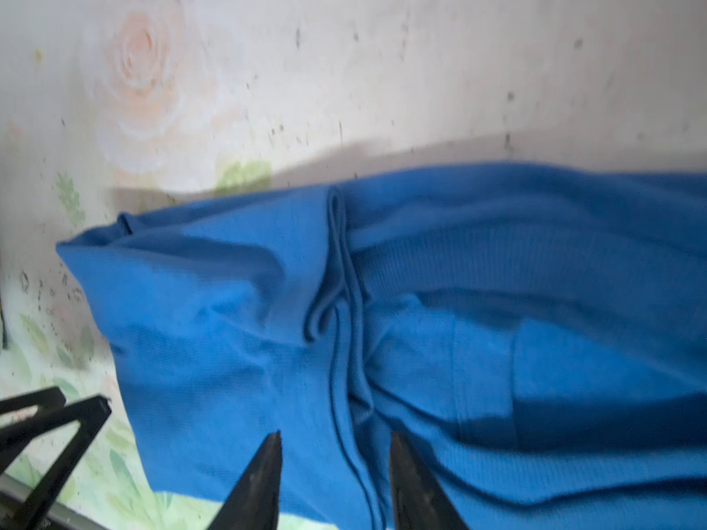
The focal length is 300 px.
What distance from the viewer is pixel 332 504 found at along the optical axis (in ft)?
0.489

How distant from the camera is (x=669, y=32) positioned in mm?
103

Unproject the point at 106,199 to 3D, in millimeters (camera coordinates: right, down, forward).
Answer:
(-165, -41, 191)

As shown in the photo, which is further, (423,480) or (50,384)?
(50,384)

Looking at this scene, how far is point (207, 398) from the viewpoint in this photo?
165 millimetres

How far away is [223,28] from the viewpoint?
0.475ft

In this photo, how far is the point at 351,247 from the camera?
0.123 meters

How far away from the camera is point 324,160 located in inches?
5.60

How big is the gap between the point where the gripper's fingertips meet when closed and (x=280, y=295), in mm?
56

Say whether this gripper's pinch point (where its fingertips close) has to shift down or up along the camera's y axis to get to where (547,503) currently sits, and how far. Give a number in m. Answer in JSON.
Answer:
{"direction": "down", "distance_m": 0.039}

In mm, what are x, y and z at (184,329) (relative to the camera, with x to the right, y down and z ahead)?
(-92, 33, 155)

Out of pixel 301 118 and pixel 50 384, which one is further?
pixel 50 384

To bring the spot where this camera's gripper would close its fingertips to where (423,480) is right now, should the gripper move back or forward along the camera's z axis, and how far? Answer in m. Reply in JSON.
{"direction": "back", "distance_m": 0.023}

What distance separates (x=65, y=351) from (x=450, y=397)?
12.44 inches

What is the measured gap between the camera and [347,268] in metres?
0.122

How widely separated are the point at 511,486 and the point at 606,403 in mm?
51

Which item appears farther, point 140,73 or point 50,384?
point 50,384

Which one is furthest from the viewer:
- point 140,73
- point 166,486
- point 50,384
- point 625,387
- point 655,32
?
point 50,384

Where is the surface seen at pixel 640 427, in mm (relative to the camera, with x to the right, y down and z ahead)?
(114, 61, 122)

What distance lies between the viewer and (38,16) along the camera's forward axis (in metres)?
0.178

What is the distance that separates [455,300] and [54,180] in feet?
0.909

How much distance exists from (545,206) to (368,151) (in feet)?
0.236

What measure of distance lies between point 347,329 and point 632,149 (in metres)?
0.118

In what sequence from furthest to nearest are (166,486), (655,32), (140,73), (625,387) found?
(166,486), (140,73), (625,387), (655,32)

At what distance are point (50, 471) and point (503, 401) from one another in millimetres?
246

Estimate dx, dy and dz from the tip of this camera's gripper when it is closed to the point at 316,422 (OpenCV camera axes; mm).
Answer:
(-10, 11, 37)

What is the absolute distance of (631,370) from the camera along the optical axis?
122mm
